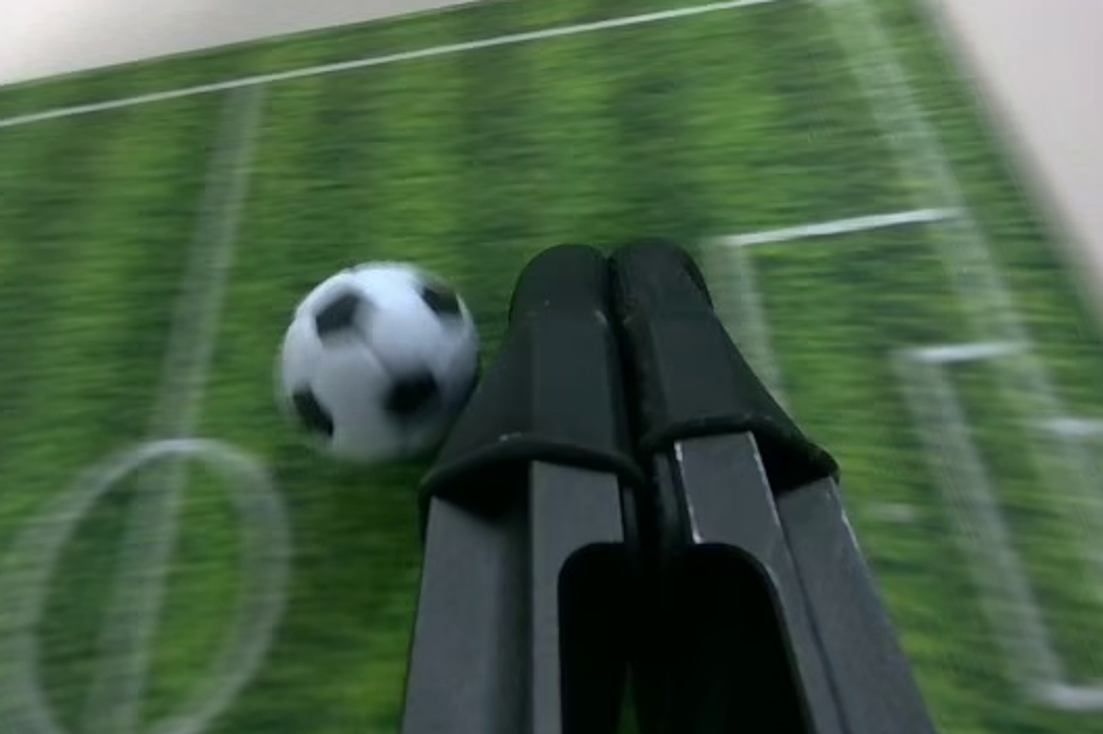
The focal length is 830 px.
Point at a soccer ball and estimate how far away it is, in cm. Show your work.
Position in the image: (375, 358)
Edge pixels: (321, 451), (428, 276)
Size in pixels = √((428 - 321)² + (451 - 276)²) = 205 px
Physical size ≈ 2.4 cm
Depth = focal length × physical size / size in pixels = 830 × 2.4 / 205 = 9.7 cm
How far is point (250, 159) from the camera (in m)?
0.139
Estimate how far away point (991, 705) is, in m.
0.076
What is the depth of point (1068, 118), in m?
0.116
